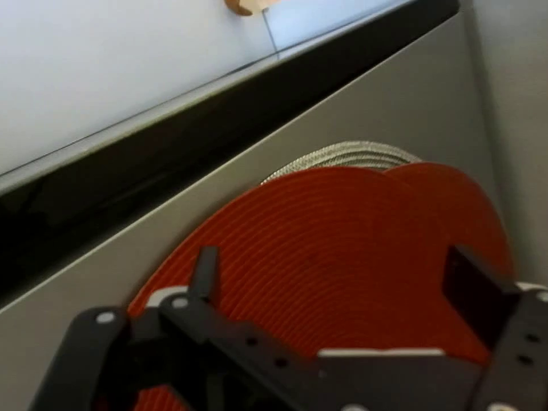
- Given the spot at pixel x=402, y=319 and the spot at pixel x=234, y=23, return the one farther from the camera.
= spot at pixel x=234, y=23
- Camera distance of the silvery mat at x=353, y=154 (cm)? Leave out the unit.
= 31.3
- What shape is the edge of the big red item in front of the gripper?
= Its edge is curved and rounded.
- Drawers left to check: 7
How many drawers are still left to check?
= 7 drawers
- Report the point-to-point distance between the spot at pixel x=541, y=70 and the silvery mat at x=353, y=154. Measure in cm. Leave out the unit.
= 25.1
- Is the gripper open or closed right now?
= The gripper is open, with its two fingers spread well apart.
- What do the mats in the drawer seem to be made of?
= They seem to be made of woven or braided fibre.
